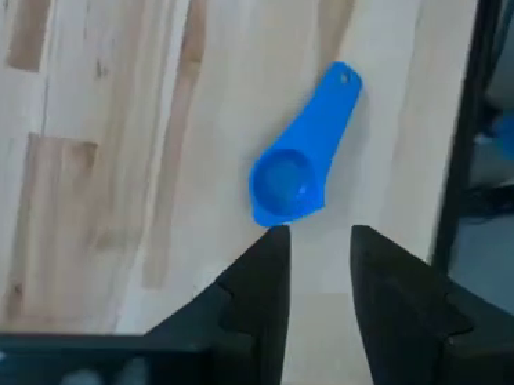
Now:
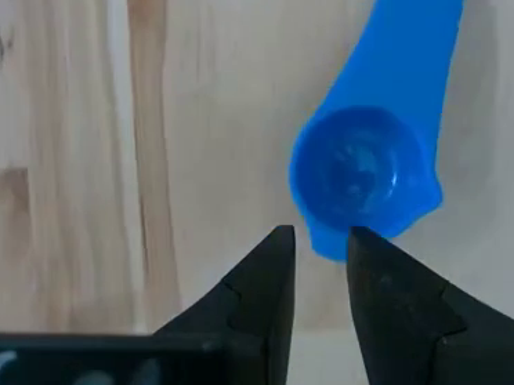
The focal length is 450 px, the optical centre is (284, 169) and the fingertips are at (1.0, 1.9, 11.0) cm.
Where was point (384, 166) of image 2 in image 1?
[298, 183]
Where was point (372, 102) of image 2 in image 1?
[298, 149]
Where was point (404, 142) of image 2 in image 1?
[310, 173]
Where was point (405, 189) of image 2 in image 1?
[307, 196]
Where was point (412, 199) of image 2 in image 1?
[309, 202]
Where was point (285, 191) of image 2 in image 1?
[242, 186]
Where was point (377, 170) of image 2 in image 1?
[294, 184]
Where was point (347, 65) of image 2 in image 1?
[290, 127]
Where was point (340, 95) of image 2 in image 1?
[283, 142]
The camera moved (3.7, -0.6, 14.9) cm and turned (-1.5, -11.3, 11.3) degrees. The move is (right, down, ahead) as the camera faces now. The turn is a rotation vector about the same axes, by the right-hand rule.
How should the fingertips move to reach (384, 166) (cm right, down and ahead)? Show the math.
In image 1: (298, 183)
Lens distortion: small
Without the rotation = (298, 183) rotated by (1.5, 11.3, -11.3) degrees = (389, 159)
Shift in y = 159 − 166 = -7 px, too small to triangulate
Depth ≈ 17.6 cm
Right of the camera = (x − centre x) × depth / focal length = (384 − 284) × 17.6 / 450 = 3.9 cm
Down from the camera = (y − centre y) × depth / focal length = (166 − 169) × 17.6 / 450 = -0.1 cm
Offset = (right, down, depth) − fingertips = (3.9, -0.1, 17.6) − (1.0, 1.9, 11.0) = (2.9, -2.0, 6.6) cm
Between the fingers? no
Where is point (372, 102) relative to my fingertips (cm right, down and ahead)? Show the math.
In image 1: (298, 149)
Lens distortion: small
Without the rotation = (298, 149) rotated by (1.5, 11.3, -11.3) degrees = (383, 125)
Shift in y = 125 − 102 = 23 px
Pixels from centre = 125 − 169 = -44 px
Depth = (focal length × move down − pixels from centre × move ahead) / shift = (450 × (-0.6) − (-44) × 14.9) / 23 = (-270 − (-655.6)) / 23 = 385.6 / 23 = 16.8 cm
Right of the camera = (x − centre x) × depth / focal length = (372 − 284) × 16.8 / 450 = 3.3 cm
Down from the camera = (y − centre y) × depth / focal length = (102 − 169) × 16.8 / 450 = -2.5 cm
Offset = (right, down, depth) − fingertips = (3.3, -2.5, 16.8) − (1.0, 1.9, 11.0) = (2.3, -4.4, 5.8) cm
Between the fingers? no
